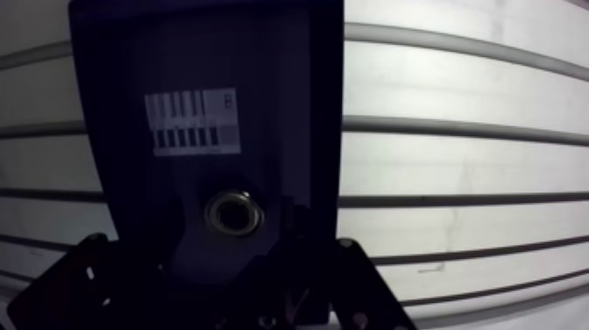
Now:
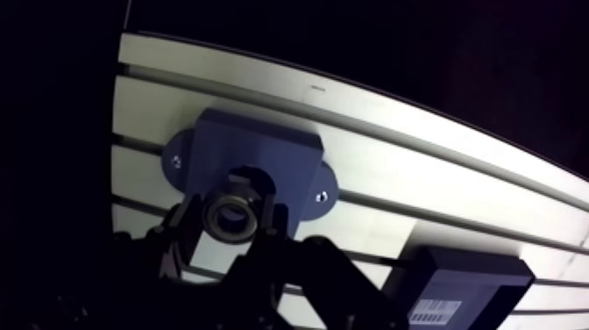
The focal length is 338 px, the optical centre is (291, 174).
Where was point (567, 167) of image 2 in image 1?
out of view
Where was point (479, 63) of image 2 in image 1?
out of view
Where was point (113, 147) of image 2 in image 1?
out of view
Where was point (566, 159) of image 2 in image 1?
out of view
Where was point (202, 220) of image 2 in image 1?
moved
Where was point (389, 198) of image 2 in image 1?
out of view
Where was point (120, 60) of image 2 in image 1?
out of view
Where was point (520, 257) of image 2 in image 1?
out of view
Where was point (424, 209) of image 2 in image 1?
out of view
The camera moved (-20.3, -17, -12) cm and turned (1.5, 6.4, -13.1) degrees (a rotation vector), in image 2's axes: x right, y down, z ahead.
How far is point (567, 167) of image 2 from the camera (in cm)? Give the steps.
Match in image 1: out of view, so can't triangulate
Depth by eye ~ 22.9 cm
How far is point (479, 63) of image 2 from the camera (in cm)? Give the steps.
Match in image 1: out of view, so can't triangulate
Depth by eye ~ 19.4 cm
